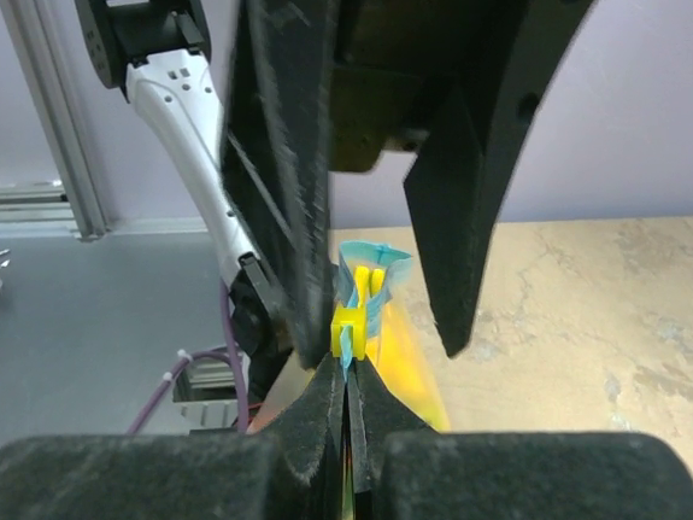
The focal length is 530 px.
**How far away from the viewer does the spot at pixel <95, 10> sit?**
15.8 inches

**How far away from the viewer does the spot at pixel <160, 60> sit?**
16.6 inches

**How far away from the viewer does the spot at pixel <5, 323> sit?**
21.7 inches

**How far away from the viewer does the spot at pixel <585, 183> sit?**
28.6 inches

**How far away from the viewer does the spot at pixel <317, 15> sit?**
4.9 inches

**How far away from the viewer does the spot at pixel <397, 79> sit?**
6.5 inches

